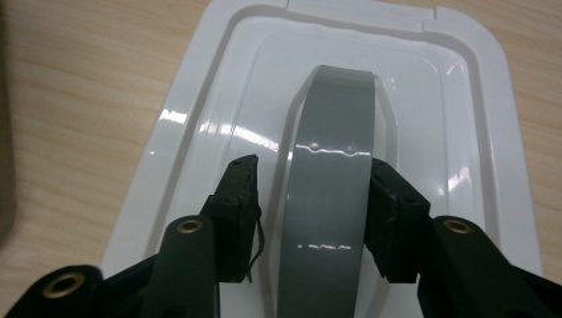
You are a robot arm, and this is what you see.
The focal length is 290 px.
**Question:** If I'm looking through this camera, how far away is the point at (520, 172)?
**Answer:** 0.139m

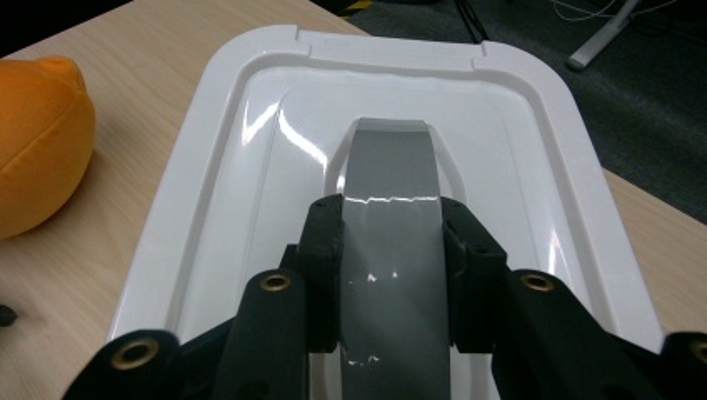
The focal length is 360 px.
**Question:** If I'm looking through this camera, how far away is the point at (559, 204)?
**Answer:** 0.193m

